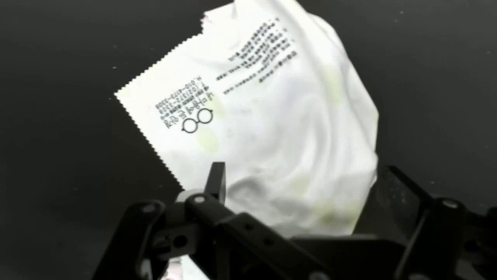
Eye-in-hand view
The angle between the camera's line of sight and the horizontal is 74 degrees.
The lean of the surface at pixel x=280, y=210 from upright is 79 degrees.
